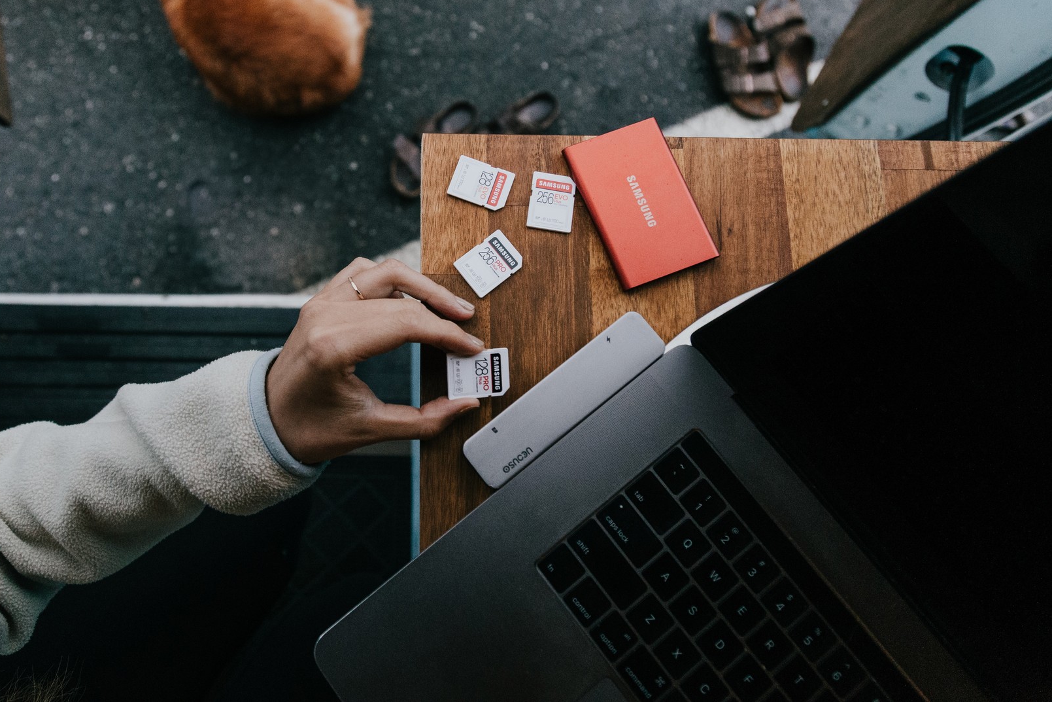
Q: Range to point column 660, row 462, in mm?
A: 407 mm
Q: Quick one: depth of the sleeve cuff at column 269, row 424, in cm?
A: 42.6 cm
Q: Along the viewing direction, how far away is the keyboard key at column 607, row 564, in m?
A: 0.402 m
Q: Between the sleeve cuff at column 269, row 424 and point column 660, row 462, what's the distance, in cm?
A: 19.6 cm
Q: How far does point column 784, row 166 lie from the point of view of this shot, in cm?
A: 45.8 cm
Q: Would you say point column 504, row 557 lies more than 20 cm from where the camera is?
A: yes
